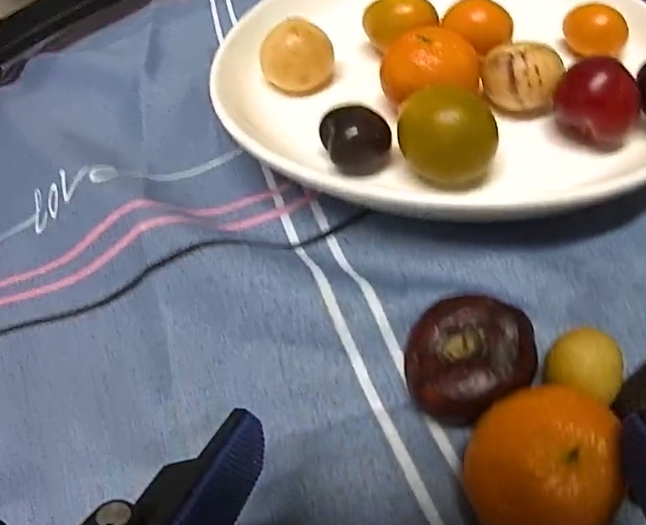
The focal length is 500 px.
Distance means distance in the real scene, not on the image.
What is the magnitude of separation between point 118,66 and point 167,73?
5.6cm

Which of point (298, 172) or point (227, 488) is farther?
point (298, 172)

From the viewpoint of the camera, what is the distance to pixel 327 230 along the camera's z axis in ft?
0.652

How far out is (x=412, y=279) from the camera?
17.7 centimetres

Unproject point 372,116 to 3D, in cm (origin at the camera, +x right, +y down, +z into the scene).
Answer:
(1.8, -5.8, 19.2)

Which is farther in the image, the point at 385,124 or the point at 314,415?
the point at 385,124

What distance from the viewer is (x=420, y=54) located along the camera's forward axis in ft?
0.654

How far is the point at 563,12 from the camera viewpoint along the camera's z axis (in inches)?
10.50

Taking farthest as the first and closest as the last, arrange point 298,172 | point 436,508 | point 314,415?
point 298,172
point 314,415
point 436,508

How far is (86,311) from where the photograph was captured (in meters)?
0.198

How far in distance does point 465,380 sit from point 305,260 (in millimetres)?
80

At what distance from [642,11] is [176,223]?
0.920 ft

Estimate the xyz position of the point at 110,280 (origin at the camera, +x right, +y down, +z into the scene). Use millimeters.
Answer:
(-92, 7, 203)

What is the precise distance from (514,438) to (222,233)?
0.135m

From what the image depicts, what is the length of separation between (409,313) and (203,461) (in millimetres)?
94

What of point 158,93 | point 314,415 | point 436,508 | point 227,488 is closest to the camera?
point 227,488

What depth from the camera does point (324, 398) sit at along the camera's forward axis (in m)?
0.157

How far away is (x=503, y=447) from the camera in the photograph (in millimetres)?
109

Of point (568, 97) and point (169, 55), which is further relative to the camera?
point (169, 55)

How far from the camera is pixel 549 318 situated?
157 millimetres

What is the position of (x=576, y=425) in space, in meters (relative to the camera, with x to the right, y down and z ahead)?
(0.060, 0.040, 0.105)

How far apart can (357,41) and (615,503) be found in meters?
0.268

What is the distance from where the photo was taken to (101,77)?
0.324m
